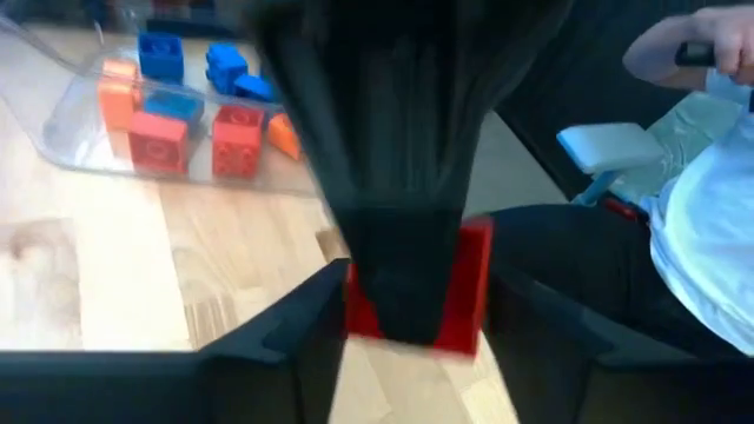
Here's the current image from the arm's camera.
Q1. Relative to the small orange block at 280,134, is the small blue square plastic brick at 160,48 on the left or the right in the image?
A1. left

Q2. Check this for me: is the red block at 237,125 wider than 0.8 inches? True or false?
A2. true

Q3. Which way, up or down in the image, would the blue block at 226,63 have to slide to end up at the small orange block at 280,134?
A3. down

